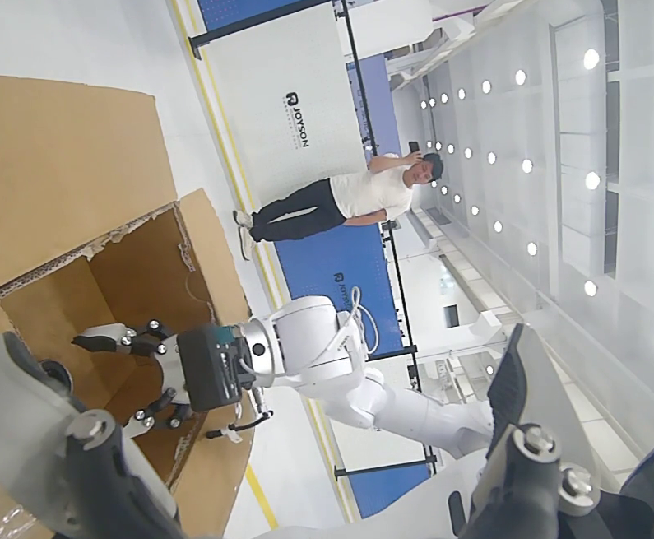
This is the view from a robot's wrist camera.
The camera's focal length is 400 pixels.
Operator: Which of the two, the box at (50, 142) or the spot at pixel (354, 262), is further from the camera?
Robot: the spot at pixel (354, 262)
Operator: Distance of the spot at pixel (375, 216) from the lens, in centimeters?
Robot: 312.4 centimeters
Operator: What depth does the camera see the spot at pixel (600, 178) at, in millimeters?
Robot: 4999 millimeters
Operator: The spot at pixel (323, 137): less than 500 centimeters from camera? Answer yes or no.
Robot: yes
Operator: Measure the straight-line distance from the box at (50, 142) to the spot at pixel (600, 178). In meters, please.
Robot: 6.052 meters
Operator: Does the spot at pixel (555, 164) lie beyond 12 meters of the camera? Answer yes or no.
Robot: no
